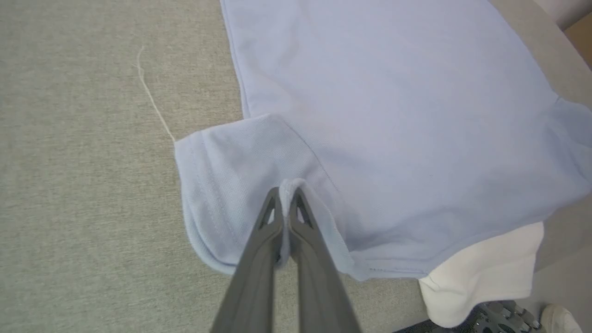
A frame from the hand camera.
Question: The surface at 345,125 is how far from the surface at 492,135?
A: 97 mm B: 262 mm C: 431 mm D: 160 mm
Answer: D

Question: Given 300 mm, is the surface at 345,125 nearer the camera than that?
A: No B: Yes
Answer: B

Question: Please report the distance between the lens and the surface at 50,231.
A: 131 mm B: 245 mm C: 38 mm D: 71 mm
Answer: A

